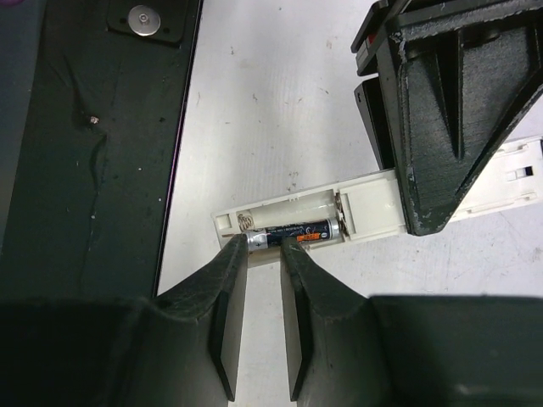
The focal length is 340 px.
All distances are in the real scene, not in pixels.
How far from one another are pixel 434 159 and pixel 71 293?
0.312 meters

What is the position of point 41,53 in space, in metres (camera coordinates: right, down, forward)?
(-0.207, -0.135, 0.300)

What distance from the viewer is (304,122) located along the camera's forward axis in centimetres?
35.2

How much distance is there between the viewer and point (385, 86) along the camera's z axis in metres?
0.133

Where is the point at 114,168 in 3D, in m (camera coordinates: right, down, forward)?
(-0.145, -0.032, 0.311)

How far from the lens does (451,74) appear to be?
0.412 ft

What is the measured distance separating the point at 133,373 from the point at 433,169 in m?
0.134

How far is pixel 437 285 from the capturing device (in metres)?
0.377

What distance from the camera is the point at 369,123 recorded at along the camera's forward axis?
0.171 meters

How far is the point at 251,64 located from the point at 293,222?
9.57 inches

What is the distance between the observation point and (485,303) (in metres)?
0.034

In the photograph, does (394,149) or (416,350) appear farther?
(394,149)

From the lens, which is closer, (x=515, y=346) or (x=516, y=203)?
(x=515, y=346)

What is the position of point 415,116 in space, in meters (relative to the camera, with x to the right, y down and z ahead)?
(0.058, -0.034, 0.132)

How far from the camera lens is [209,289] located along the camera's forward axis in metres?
0.086

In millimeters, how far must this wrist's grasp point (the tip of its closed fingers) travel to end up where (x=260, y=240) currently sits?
3

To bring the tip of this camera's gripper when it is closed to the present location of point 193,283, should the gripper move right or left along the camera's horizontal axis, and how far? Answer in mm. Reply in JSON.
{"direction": "left", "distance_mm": 18}

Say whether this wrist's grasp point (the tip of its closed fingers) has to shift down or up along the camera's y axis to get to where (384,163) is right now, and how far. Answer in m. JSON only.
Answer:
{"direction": "up", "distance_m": 0.038}

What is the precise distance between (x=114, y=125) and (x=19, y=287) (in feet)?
0.546

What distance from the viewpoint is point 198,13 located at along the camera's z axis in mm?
335

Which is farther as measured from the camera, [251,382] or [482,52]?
[251,382]

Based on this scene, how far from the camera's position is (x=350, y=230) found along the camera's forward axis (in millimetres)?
147

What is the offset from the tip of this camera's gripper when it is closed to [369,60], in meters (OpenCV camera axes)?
(0.048, -0.083, 0.000)

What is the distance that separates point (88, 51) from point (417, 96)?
1.001 feet

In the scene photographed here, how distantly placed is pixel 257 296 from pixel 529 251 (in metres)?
0.339

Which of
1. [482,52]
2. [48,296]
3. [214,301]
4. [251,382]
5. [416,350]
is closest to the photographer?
[416,350]

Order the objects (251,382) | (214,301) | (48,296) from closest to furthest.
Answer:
(214,301) → (48,296) → (251,382)
